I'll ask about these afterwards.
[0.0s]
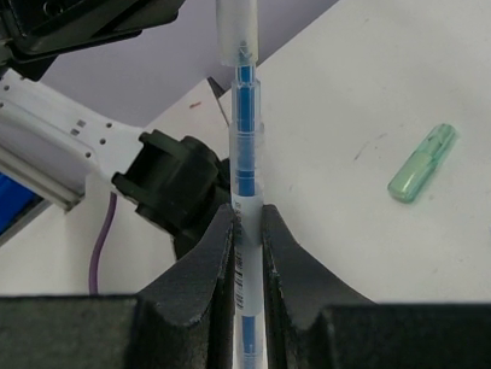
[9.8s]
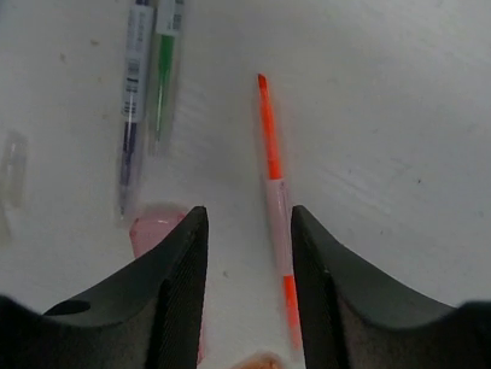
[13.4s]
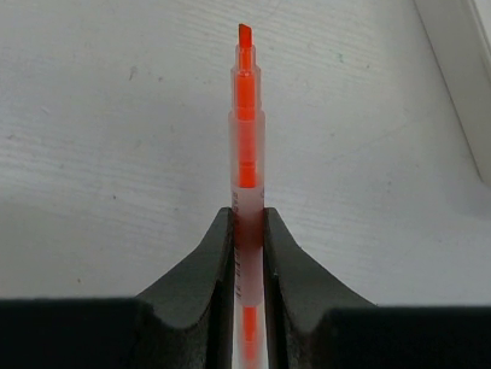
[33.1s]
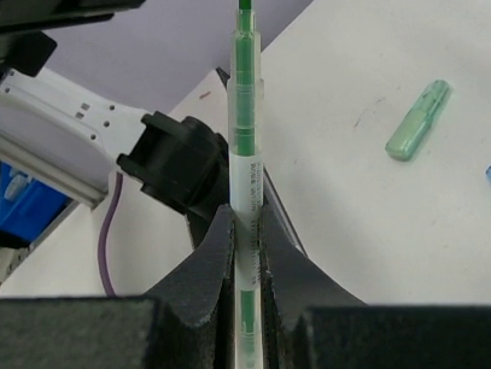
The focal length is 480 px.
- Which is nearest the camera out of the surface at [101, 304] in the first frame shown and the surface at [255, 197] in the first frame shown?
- The surface at [101, 304] in the first frame shown
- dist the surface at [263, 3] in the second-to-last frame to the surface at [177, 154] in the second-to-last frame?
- 9.2 centimetres
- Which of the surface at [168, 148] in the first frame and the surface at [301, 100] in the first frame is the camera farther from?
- The surface at [301, 100] in the first frame
